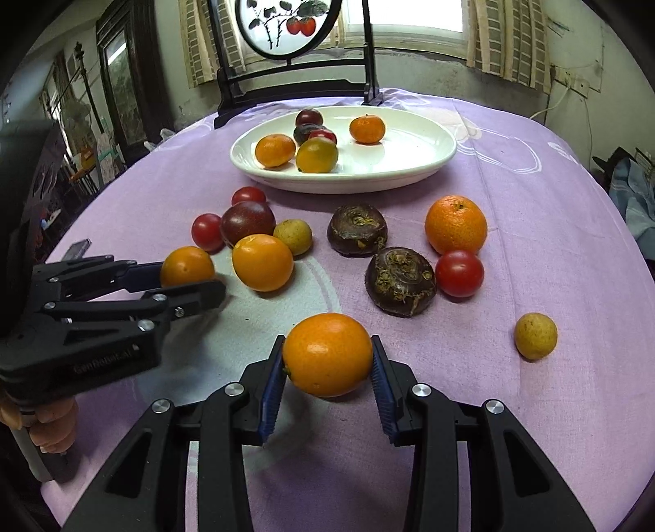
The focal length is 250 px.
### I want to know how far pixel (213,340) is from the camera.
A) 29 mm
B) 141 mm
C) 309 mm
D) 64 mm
B)

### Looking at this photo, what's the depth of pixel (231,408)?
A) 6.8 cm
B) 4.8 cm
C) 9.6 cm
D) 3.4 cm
A)

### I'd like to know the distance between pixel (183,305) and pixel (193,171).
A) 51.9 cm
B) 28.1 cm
B)

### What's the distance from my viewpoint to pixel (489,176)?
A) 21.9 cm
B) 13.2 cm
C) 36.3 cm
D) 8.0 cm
A)

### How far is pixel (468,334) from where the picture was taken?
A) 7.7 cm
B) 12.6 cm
B)

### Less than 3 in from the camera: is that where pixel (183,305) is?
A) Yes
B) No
B)

